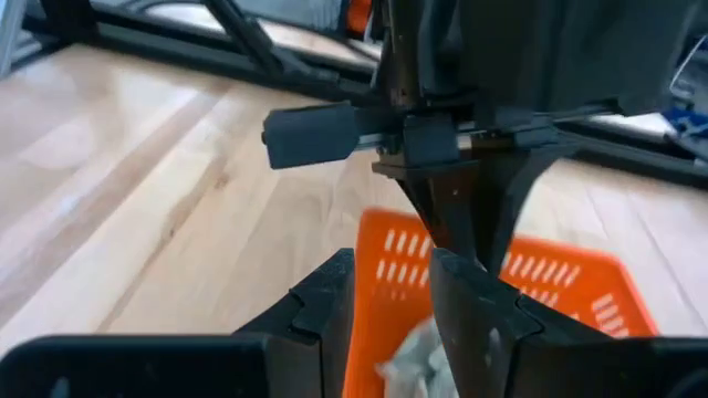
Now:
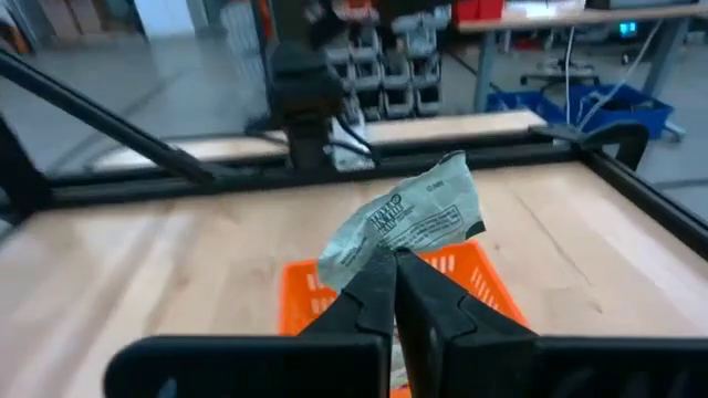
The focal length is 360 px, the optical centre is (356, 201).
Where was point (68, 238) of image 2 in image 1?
[100, 83]
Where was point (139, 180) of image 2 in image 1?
[197, 44]
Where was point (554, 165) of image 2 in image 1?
[686, 188]
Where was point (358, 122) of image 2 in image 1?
hidden
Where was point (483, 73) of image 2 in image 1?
hidden
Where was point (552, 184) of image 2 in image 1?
[682, 211]
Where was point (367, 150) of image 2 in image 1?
hidden
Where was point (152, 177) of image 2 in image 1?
[212, 44]
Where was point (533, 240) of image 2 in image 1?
[653, 274]
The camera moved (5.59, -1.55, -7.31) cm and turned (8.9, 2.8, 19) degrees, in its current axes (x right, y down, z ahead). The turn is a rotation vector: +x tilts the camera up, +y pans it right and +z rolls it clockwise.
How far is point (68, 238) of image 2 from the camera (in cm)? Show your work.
In image 1: (100, 83)
Lens distortion: small
With the camera's turn undone = (100, 83) rotated by (-8.9, -2.8, -19) degrees = (62, 231)
Disparity in y = 231 − 238 = -7 px, too small to triangulate
Depth by eye ≈ 41.0 cm
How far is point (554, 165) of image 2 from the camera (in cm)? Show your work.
In image 1: (686, 188)
Lens distortion: small
With the camera's turn undone = (686, 188) rotated by (-8.9, -2.8, -19) degrees = (639, 144)
Disparity in x = 639 − 554 = 85 px
Pixels from centre = 639 − 356 = 283 px
Depth = (focal length × move right − pixels from centre × move ahead) ÷ disparity = (360 × 5.59 − 283 × (-7.31)) ÷ 85 = (2012.4 − (-2068.73)) ÷ 85 = 4081.13 ÷ 85 = 48.0 cm
